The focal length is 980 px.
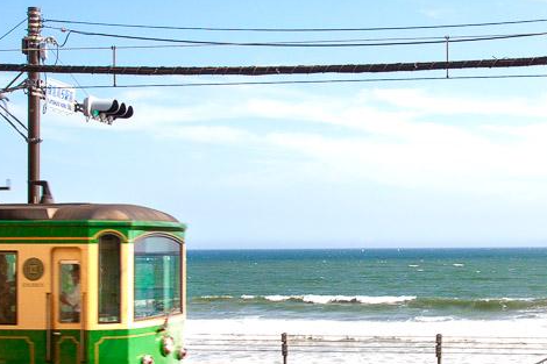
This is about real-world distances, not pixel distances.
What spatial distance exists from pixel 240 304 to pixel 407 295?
614 inches

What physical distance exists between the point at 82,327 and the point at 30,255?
3.58 feet

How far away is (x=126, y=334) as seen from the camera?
38.6 feet

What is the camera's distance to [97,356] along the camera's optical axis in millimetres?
11690

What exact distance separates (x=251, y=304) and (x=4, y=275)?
5807 centimetres

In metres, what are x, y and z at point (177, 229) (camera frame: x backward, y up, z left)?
(-13.10, -0.63, 1.26)

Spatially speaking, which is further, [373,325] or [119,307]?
[373,325]

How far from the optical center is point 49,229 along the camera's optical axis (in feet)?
39.1

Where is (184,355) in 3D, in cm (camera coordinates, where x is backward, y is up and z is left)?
(-1325, -232, 118)

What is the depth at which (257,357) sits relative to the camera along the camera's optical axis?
33.1m

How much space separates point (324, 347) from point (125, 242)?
2525 centimetres

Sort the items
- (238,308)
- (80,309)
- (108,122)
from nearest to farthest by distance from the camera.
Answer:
1. (80,309)
2. (108,122)
3. (238,308)

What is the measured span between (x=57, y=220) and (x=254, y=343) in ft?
89.2

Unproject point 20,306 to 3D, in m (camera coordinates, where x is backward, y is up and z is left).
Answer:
(-12.01, -1.49, 3.01)

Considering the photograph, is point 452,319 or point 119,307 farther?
point 452,319

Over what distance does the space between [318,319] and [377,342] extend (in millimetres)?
16376

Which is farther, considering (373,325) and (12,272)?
(373,325)

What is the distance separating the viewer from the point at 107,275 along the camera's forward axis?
1186cm

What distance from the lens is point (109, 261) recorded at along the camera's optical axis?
11877mm

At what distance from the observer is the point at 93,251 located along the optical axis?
38.8 feet

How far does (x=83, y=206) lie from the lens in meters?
12.1

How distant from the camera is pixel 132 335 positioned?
38.8 feet

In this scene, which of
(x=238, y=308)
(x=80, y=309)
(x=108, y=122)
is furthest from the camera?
(x=238, y=308)
